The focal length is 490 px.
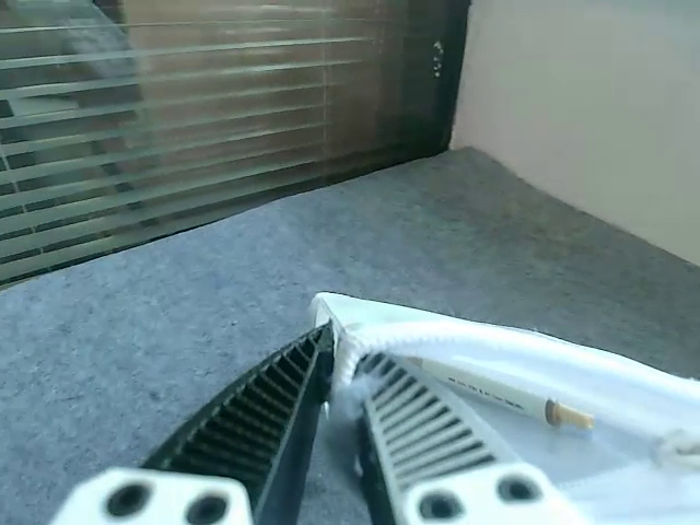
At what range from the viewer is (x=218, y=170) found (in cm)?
53.2

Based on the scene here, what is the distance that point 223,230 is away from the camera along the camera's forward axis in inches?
21.36

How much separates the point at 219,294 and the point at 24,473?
0.20 meters

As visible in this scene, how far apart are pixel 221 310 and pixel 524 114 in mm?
405

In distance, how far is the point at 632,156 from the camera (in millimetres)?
496

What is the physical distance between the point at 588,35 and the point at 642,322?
0.923 feet

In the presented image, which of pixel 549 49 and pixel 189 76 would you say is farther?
pixel 549 49

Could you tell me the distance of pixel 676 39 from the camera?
0.43 metres

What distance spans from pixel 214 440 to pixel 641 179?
20.80 inches

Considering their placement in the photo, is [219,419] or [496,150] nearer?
[219,419]

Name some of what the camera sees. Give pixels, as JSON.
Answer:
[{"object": "pencil-like stick", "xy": [499, 394]}]

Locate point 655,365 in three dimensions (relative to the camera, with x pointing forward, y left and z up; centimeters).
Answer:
(40.9, -25.2, -8.5)

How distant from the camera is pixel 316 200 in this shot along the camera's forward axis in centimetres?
61.5

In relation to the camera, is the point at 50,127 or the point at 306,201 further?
the point at 306,201

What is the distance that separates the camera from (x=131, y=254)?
49.6cm

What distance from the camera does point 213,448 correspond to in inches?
3.44

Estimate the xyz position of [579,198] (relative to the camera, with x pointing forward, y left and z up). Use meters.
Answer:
(0.557, -0.257, 0.073)

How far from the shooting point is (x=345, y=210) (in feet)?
1.96
